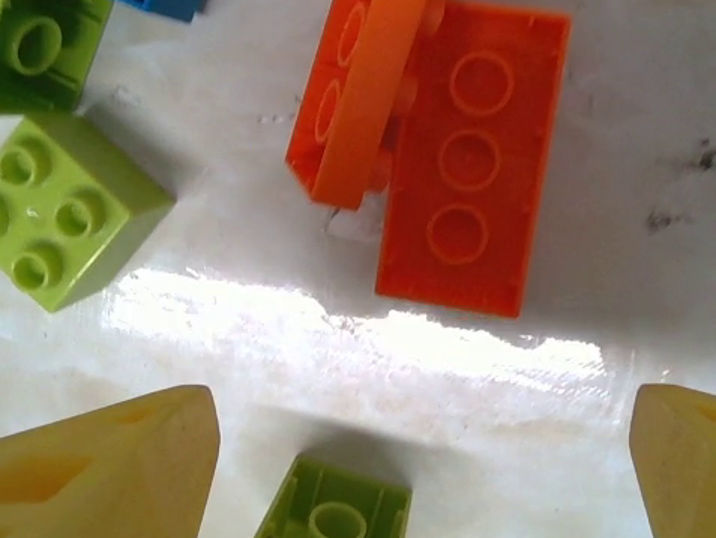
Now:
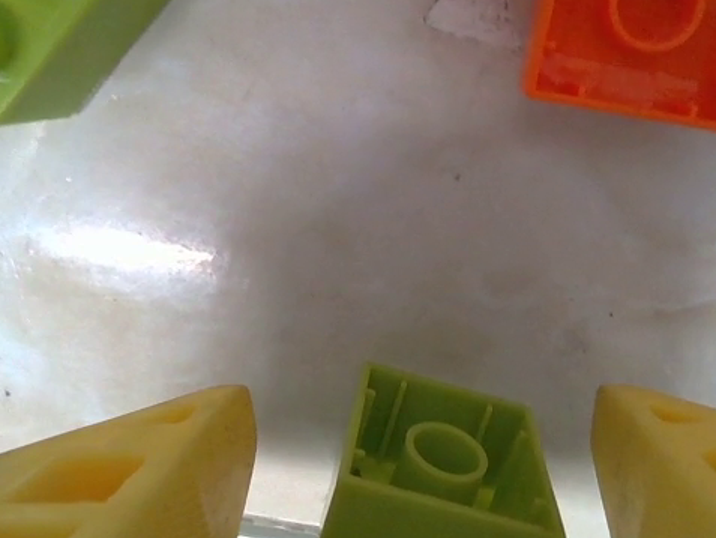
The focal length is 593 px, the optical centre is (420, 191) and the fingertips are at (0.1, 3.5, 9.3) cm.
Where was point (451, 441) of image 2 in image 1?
[343, 517]
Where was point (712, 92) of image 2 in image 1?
[496, 291]
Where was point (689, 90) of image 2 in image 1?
[482, 290]
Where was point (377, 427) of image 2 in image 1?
[304, 503]
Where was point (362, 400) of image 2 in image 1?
[285, 486]
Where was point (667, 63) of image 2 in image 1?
[467, 272]
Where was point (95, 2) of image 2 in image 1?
[112, 242]
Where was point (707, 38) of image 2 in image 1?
[491, 256]
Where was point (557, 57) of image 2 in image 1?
[394, 269]
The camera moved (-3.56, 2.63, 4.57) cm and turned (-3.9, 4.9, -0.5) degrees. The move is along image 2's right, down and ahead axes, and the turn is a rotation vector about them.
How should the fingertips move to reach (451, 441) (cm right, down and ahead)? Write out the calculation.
In image 1: (343, 517)
Lens distortion: small
Without the rotation = (343, 517) rotated by (3.9, -4.9, 0.5) degrees = (292, 470)
Shift in x = 292 - 451 = -159 px
Pixels from centre = 292 - 420 = -128 px
Depth = (focal length * move right - pixels from centre * move ahead) / shift = (593 * (-3.56) - (-128) * 4.57) / (-159) = (-2111.08 - (-584.96)) / (-159) = -1526.12 / (-159) = 9.6 cm
Right of the camera = (x - centre x) * depth / focal length = (451 - 420) * 9.6 / 593 = 0.5 cm
Down from the camera = (y - centre y) * depth / focal length = (441 - 191) * 9.6 / 593 = 4.0 cm
From the fingertips = (right, down, depth) - fingertips = (0.5, 4.0, 9.6) - (0.1, 3.5, 9.3) = (0.4, 0.5, 0.3) cm
Between the fingers? yes
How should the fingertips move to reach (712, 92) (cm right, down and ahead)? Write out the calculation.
In image 1: (496, 291)
Lens distortion: small
Without the rotation = (496, 291) rotated by (3.9, -4.9, 0.5) degrees = (444, 250)
Shift in x = 444 - 712 = -268 px
Pixels from centre = 444 - 420 = 24 px
Depth = (focal length * move right - pixels from centre * move ahead) / shift = (593 * (-3.56) - 24 * 4.57) / (-268) = (-2111.08 - 109.68) / (-268) = -2220.76 / (-268) = 8.3 cm
Right of the camera = (x - centre x) * depth / focal length = (712 - 420) * 8.3 / 593 = 4.1 cm
Down from the camera = (y - centre y) * depth / focal length = (92 - 191) * 8.3 / 593 = -1.4 cm
From the fingertips = (right, down, depth) - fingertips = (4.1, -1.4, 8.3) - (0.1, 3.5, 9.3) = (4.0, -4.9, -1.0) cm
Between the fingers? no
